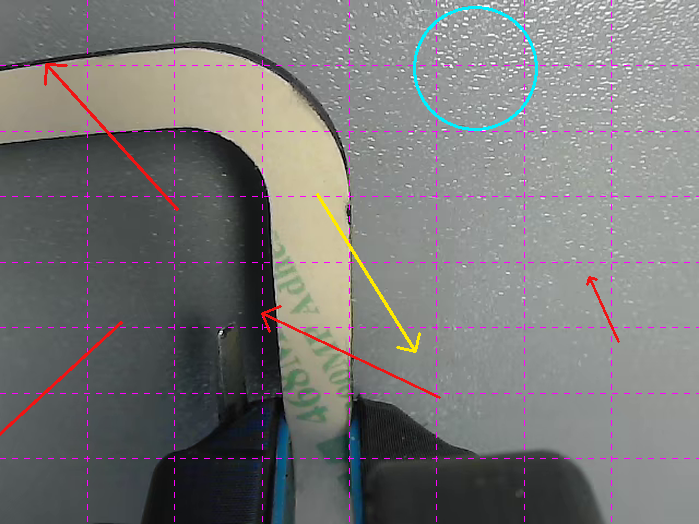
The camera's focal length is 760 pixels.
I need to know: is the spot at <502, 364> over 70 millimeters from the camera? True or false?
true
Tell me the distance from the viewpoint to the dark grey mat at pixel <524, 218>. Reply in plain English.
Maybe 123 millimeters.
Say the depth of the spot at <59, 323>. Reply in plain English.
About 129 millimeters.
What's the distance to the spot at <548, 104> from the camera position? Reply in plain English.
It's 113 millimeters away.
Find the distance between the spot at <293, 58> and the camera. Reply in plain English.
Around 107 millimeters.
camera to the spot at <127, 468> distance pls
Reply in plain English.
Estimated at 147 millimeters.
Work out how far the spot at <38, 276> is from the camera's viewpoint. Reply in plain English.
124 millimeters.
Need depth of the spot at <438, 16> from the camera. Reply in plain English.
105 millimeters or so.
